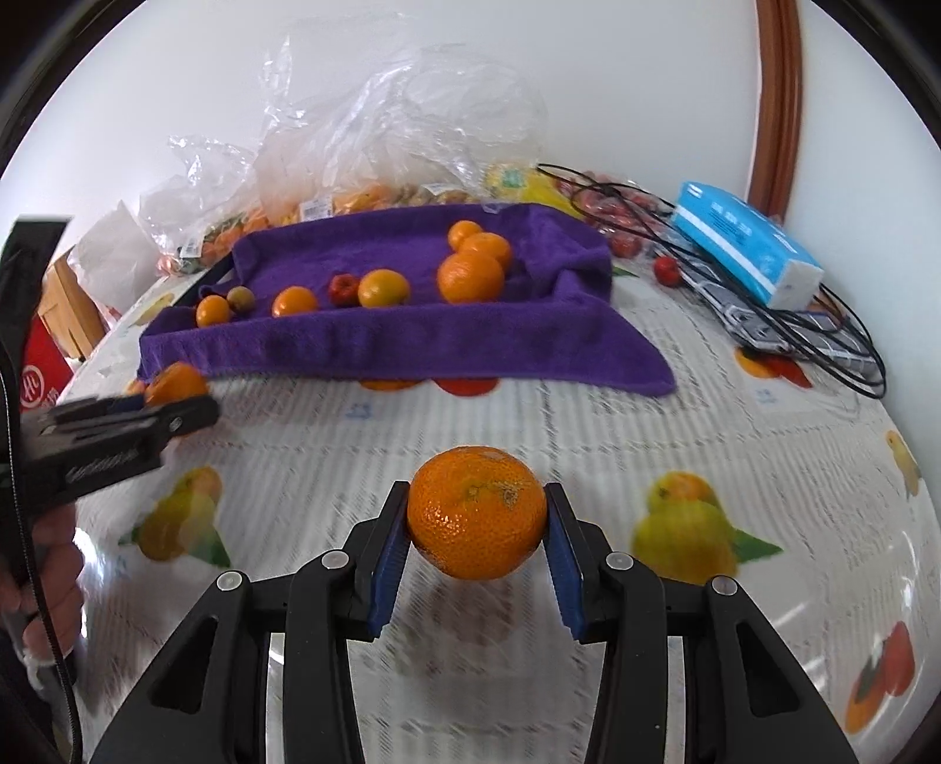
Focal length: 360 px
Q1. Which piece, right or left, would the little red fruit near 344,285 land in if the picture were sliced top to bottom at a point between the blue tissue pack and the little red fruit near 344,285? Return JSON.
A1. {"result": "left"}

Q2. If the little red fruit near 344,285 stays put and the blue tissue pack is nudged sideways toward it, is the blue tissue pack nudged left or right? Return JSON.
A2. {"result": "left"}

Q3. To crop the medium orange near 475,513 out of the photo while keeping the little red fruit near 344,285, which edge should you trim from: bottom or top? Return JSON.
A3. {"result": "bottom"}

Q4. If you crop this photo a little at a time from the bottom edge, which of the little red fruit near 344,285 or the medium orange near 475,513 gets cut off first? Return JSON.
A4. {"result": "the medium orange"}

